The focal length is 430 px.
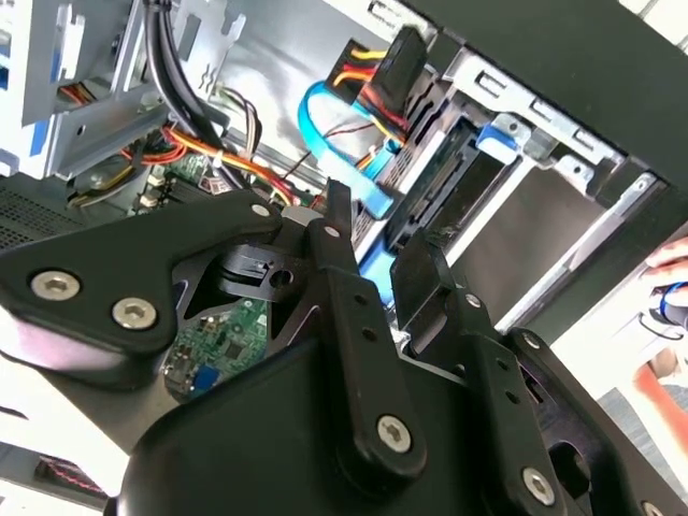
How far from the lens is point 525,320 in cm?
21.0

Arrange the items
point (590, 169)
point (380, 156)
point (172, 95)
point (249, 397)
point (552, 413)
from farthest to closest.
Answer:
1. point (380, 156)
2. point (172, 95)
3. point (590, 169)
4. point (552, 413)
5. point (249, 397)

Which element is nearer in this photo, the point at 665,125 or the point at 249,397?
the point at 249,397

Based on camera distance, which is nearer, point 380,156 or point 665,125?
point 665,125

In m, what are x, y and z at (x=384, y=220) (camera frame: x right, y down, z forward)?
(0.021, -0.017, 0.213)

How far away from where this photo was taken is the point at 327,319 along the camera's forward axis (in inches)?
3.31

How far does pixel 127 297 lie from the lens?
0.069 m

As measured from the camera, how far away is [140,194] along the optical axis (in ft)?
1.192

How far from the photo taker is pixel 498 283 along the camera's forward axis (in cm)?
27.6

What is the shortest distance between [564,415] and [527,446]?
3.3 cm

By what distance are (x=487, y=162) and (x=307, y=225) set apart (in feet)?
0.352

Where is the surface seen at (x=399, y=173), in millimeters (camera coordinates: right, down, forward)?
(30, -43, 222)

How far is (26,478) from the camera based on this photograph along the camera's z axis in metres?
0.315

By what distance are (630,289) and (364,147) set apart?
286mm

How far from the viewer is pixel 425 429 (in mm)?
75

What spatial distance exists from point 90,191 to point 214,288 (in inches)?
11.58

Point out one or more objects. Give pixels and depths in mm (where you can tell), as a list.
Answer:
- light blue data cable (310,130)
- disk (446,188): 197 mm

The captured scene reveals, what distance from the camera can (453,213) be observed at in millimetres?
203
